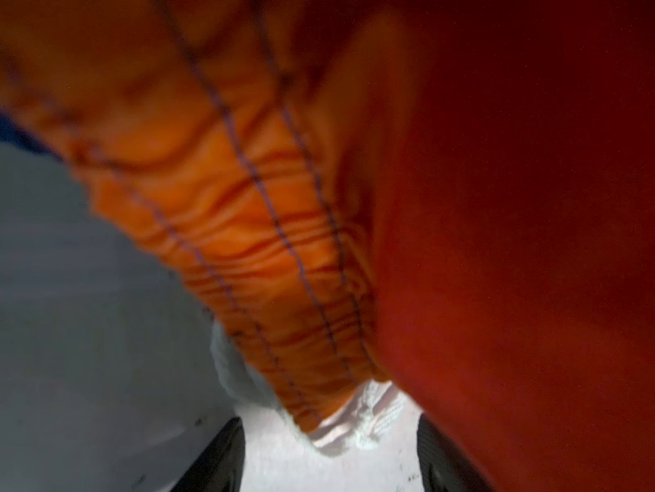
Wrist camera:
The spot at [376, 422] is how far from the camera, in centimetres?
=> Somewhere near 10.8 centimetres.
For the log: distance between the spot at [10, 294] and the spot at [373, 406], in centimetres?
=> ~11.5 centimetres
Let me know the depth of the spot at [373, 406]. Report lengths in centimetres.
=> 10.6 centimetres from the camera.
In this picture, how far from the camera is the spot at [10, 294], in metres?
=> I'd estimate 0.069 metres.
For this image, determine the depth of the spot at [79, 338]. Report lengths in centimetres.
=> The depth is 7.5 centimetres.
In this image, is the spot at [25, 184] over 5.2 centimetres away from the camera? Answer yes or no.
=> Yes.
